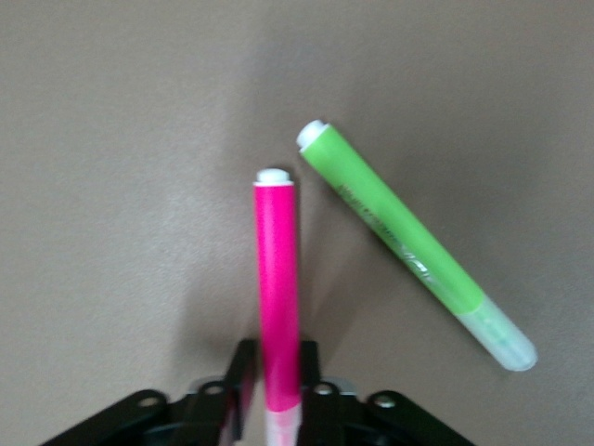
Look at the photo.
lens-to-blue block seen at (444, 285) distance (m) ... Not found.
